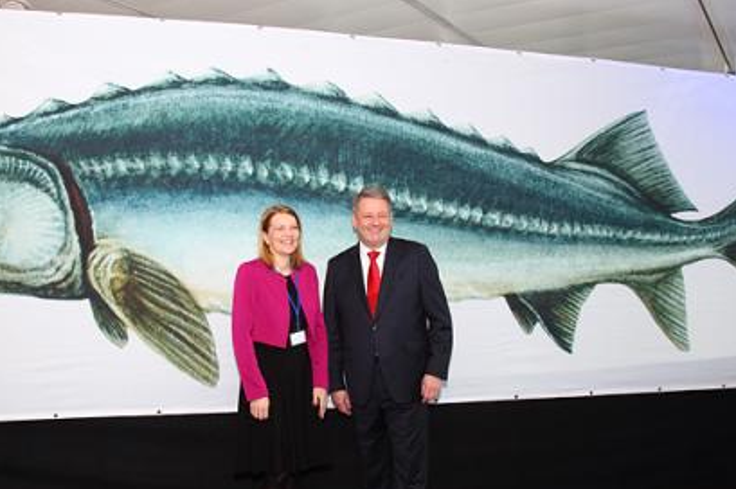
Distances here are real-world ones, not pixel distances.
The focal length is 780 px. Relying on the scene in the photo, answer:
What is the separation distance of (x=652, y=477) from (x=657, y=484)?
0.05 metres

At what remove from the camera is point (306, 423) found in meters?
2.76

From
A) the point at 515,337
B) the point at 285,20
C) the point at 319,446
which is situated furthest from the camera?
the point at 285,20

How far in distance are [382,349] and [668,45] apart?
3122 mm

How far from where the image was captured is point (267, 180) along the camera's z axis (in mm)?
3090

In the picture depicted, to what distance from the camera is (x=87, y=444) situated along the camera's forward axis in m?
2.83

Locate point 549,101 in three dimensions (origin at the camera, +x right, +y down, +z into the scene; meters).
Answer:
(0.80, -0.63, 3.59)

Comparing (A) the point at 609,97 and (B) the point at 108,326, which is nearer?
(B) the point at 108,326

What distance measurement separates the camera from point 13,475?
2751mm

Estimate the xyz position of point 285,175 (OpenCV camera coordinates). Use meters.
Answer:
(-0.33, -0.28, 3.11)

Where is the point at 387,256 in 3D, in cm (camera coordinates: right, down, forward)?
(7, 4, 288)

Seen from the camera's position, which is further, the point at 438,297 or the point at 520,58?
the point at 520,58

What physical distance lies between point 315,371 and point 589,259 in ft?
4.81

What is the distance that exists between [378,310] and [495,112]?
1.16m

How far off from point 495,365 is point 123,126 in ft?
5.99

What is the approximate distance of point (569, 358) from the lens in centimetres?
351

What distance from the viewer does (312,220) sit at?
314 cm

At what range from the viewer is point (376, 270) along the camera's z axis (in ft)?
9.52

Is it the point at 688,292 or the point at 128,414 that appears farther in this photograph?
the point at 688,292

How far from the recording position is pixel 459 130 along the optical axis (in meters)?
3.41

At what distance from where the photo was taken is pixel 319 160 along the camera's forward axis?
3.17m

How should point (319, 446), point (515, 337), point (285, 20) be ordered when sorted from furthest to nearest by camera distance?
point (285, 20) > point (515, 337) > point (319, 446)

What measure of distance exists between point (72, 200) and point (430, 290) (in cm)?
139
